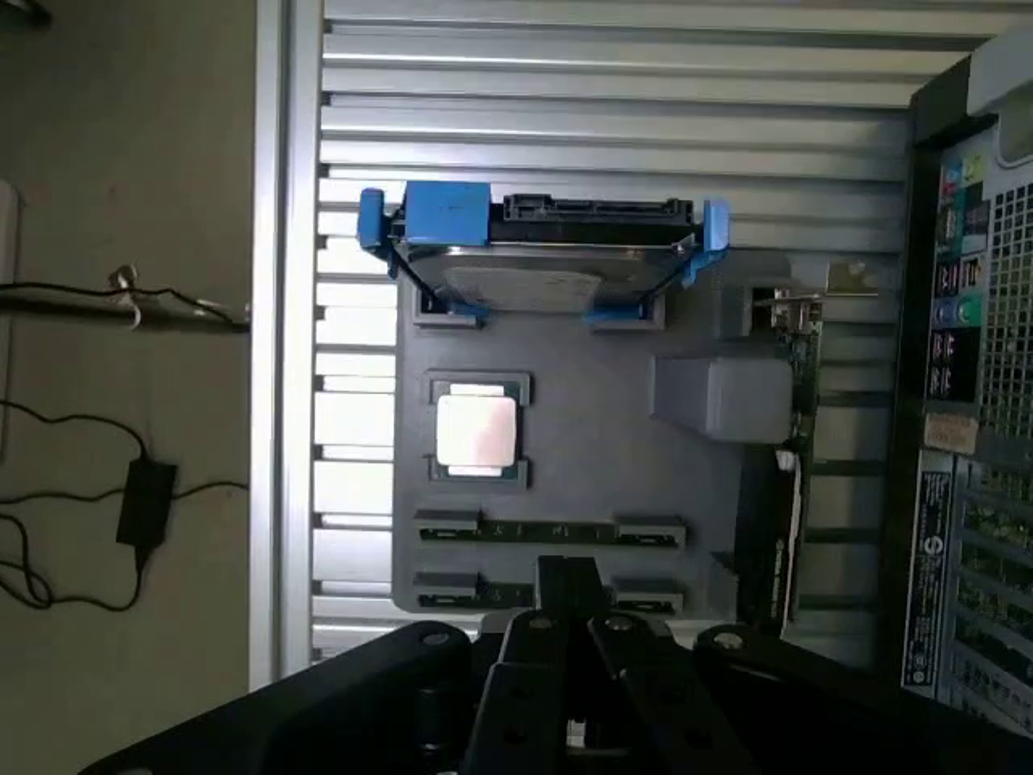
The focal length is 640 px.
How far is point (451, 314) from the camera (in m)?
0.32
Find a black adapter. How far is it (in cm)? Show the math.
Position in the image: (146, 501)
Opposite edges: (137, 550), (155, 460)
Span in pixels = sqrt((155 - 137)**2 + (550 - 460)**2) = 92 px
Real span ~ 18.1 cm
Depth = focal length * real span / span in pixels = 640 * 18.1 / 92 = 125.9 cm
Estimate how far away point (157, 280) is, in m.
1.21
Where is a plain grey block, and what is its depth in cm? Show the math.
Position in the image: (717, 396)
Opposite edges: (721, 356), (721, 441)
Span in pixels = 441 - 356 = 85 px
Real span ~ 2.9 cm
Depth = focal length * real span / span in pixels = 640 * 2.9 / 85 = 21.8 cm
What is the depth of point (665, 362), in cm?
32.6
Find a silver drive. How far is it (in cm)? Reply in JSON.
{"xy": [543, 276], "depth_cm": 23.9}
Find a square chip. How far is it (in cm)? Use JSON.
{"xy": [480, 431], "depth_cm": 34.0}
